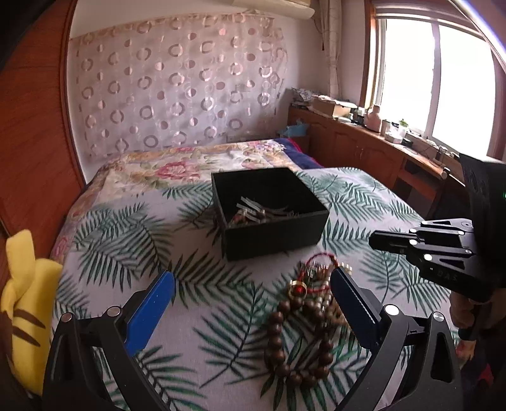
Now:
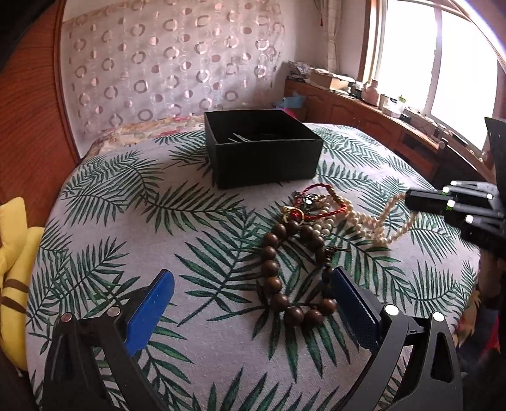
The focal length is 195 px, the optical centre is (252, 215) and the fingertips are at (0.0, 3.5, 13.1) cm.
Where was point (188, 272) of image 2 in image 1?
[206, 345]
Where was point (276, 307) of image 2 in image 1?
[280, 374]
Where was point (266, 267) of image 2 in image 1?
[272, 343]
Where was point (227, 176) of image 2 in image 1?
[236, 250]
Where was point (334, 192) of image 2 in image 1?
[336, 260]
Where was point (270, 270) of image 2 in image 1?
[276, 345]
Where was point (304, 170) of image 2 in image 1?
[309, 239]
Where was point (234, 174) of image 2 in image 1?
[243, 248]
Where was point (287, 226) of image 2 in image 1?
[291, 302]
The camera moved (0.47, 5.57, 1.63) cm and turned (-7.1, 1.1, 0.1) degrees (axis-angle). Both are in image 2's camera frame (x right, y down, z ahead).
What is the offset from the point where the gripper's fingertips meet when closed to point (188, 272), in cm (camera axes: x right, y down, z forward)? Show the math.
In image 1: (206, 345)
Lens distortion: too large to triangulate
Depth by eye ~ 14.4 cm
Right of the camera ~ -5.1 cm
Down from the camera ~ 4.6 cm
Offset = (right, down, depth) - fingertips = (-5.1, 4.6, 14.4) - (0.0, 3.5, 13.1) = (-5.1, 1.1, 1.3) cm
If I closed now, would that point be between the fingertips? no
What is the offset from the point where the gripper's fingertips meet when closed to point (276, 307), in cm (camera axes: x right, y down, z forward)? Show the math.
In image 1: (280, 374)
Lens distortion: too large to triangulate
Depth by eye ~ 12.2 cm
Right of the camera ~ 1.7 cm
Down from the camera ~ 6.3 cm
Offset = (right, down, depth) - fingertips = (1.7, 6.3, 12.2) - (0.0, 3.5, 13.1) = (1.7, 2.8, -0.9) cm
If I closed now, would that point be between the fingertips? no
